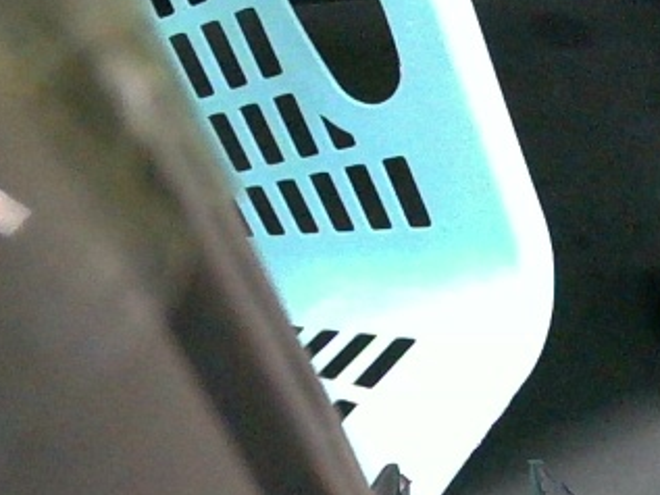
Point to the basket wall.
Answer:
[377, 196]

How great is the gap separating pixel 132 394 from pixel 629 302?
51.1 cm

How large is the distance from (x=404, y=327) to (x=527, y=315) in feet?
0.15

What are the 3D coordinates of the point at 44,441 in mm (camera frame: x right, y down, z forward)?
(-39, 27, 117)

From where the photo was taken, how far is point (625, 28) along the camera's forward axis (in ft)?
2.73

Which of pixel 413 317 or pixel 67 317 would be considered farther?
pixel 413 317

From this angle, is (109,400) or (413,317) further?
(413,317)

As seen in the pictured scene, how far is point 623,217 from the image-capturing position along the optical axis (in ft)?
2.11

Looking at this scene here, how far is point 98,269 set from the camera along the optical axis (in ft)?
0.52

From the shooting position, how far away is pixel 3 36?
0.18m

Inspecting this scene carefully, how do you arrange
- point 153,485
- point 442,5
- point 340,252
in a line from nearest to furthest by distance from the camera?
point 153,485 < point 442,5 < point 340,252

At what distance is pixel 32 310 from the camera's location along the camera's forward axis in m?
0.14

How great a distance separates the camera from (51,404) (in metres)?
0.12

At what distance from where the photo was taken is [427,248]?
260 millimetres

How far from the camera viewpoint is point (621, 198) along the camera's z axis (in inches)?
25.92

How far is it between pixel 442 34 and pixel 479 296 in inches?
2.93

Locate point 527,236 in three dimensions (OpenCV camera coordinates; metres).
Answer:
(0.056, -0.003, 0.233)

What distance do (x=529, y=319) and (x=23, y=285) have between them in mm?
134
